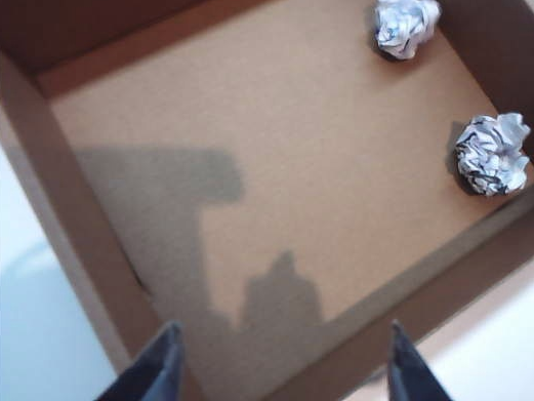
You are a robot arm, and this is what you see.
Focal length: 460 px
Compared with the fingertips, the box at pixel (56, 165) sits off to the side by four inches left.
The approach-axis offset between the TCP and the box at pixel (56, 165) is four inches.
